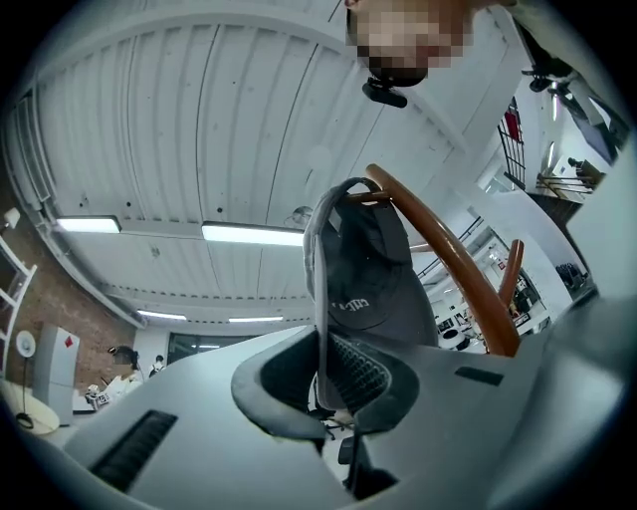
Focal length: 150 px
Could you check which is nearer to the camera, pixel [270, 263] or the coat stand at [449, 260]?
coat stand at [449, 260]
Need to know how much deeper pixel [215, 194] is than pixel [274, 118]. (in m) Just the number.
0.36
checking depth order, pixel [275, 145] or pixel [219, 327] nearer the camera?
pixel [275, 145]
Answer this for the image: pixel [371, 168] closer to the camera than pixel [290, 293]? Write 1 for yes and 0 for no.
1
